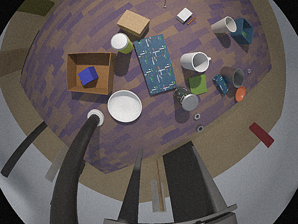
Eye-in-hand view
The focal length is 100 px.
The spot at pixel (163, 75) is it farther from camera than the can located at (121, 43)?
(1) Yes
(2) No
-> 1
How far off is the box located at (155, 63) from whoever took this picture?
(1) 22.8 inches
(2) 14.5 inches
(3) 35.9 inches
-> 2
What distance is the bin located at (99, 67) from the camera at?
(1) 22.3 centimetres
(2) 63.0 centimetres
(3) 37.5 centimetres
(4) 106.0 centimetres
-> 3
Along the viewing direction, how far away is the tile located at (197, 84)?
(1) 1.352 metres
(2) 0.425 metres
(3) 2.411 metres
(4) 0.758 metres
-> 2
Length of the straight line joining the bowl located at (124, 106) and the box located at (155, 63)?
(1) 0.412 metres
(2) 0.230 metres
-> 2
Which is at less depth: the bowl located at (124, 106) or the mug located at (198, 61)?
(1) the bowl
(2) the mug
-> 2
